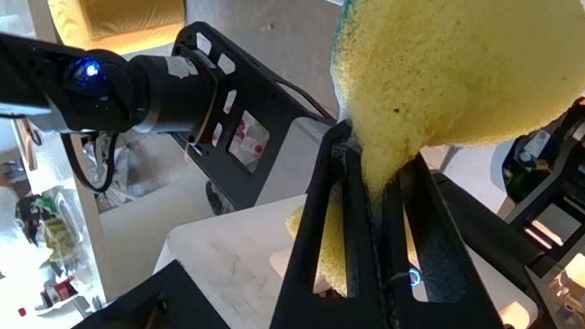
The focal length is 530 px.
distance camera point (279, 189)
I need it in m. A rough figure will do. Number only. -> 0.6
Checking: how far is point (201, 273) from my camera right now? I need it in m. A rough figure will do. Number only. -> 0.3
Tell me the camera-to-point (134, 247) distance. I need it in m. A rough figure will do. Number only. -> 1.7
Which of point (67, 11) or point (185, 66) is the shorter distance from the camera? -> point (185, 66)
